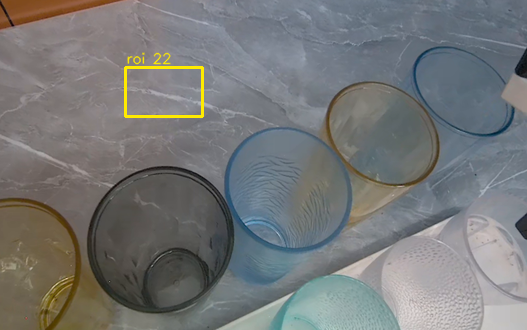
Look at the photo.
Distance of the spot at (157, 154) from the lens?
around 381 millimeters
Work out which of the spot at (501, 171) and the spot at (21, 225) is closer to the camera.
the spot at (21, 225)
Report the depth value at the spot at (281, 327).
around 210 millimeters
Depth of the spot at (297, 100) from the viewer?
around 445 millimeters
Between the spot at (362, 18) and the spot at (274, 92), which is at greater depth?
the spot at (362, 18)
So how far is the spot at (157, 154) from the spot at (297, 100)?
around 180 millimeters
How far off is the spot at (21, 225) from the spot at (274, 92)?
around 309 millimeters
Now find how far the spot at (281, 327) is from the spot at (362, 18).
around 448 millimeters
